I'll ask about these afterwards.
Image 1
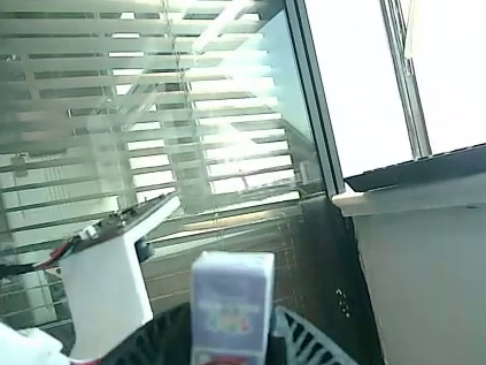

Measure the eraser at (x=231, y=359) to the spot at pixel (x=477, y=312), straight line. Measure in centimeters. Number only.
54.0
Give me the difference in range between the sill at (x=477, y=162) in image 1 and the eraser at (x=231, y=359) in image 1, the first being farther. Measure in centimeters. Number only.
38.0
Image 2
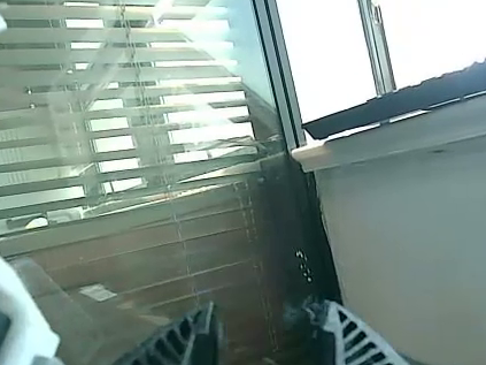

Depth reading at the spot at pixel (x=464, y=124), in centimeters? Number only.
43.8
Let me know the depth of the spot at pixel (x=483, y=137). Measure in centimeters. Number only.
45.4
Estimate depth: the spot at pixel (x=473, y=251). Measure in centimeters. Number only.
48.9
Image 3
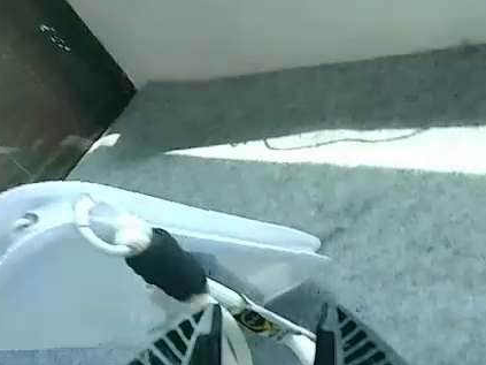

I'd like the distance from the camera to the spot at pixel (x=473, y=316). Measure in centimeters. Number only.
27.8
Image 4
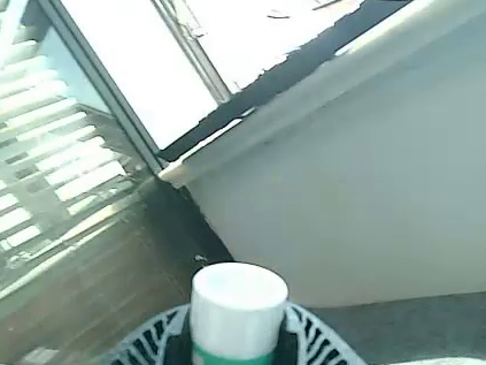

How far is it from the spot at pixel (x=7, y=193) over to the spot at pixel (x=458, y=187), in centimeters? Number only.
55.3
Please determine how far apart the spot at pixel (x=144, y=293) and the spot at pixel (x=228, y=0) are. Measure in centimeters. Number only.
54.6
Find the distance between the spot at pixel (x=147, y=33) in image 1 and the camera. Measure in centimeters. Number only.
69.6
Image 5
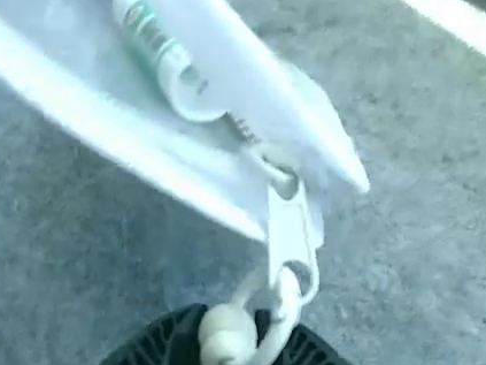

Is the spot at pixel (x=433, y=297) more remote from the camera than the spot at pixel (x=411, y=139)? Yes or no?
No.
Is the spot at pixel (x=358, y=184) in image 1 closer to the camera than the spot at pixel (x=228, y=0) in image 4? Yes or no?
Yes.
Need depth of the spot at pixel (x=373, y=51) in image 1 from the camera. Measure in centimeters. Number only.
82.2
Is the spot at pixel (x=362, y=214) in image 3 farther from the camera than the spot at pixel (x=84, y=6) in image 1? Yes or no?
No.
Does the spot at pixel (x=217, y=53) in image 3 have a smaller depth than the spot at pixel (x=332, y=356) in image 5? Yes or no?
No.
